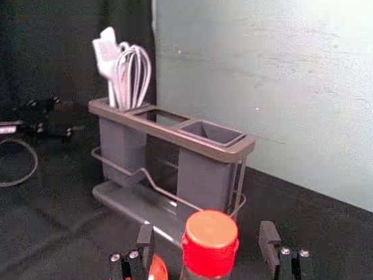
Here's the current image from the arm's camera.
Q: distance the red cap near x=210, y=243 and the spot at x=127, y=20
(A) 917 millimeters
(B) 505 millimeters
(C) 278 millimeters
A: A
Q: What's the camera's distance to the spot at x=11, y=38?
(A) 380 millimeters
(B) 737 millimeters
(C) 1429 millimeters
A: B
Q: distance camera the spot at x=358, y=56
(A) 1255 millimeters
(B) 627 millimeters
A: B
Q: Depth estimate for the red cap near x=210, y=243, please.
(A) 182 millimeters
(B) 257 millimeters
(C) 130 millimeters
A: C
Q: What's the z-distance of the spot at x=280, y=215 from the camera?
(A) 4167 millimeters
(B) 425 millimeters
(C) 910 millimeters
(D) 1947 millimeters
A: B
